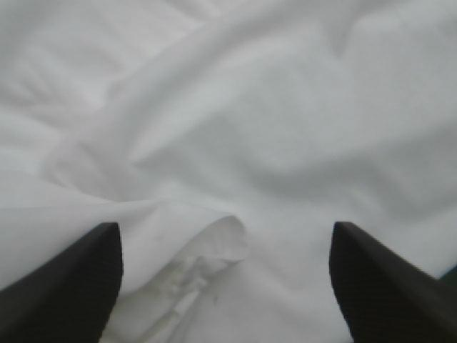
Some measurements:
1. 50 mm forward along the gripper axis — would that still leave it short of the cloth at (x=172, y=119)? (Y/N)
Y
